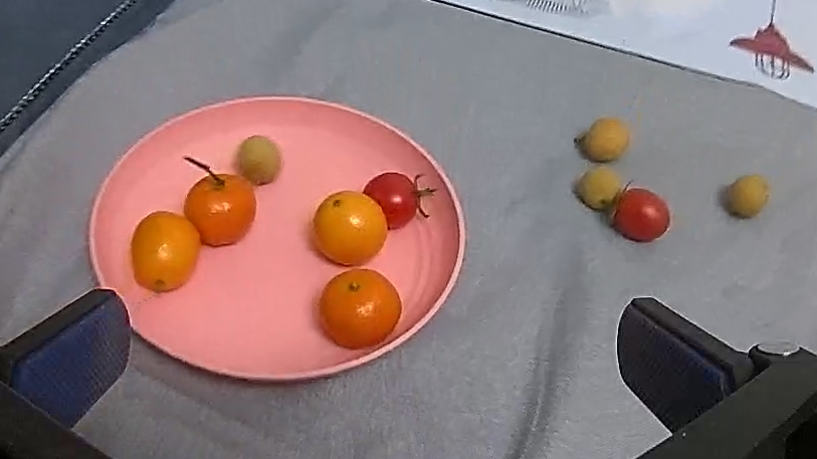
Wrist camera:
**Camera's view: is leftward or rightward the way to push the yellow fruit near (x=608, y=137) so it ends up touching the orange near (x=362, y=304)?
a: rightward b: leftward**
b

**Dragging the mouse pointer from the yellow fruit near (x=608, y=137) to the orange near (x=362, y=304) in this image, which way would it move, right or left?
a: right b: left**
b

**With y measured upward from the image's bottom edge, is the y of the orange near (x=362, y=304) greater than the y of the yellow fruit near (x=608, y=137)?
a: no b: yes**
a

